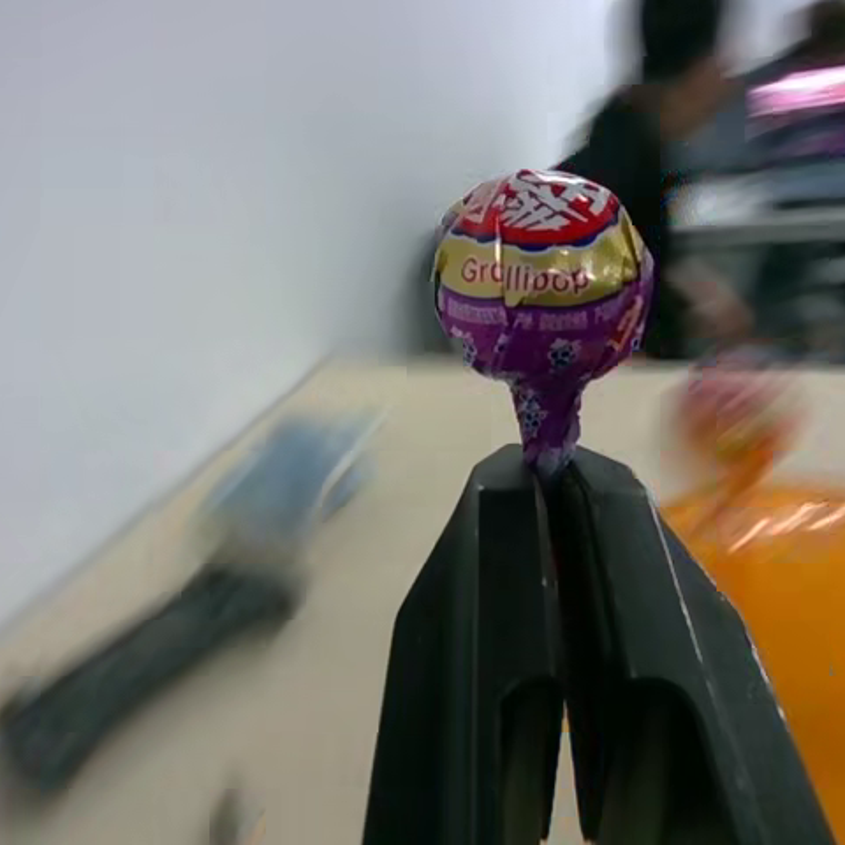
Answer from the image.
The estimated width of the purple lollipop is 2.7 cm.
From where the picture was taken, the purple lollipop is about 8.4 cm away.
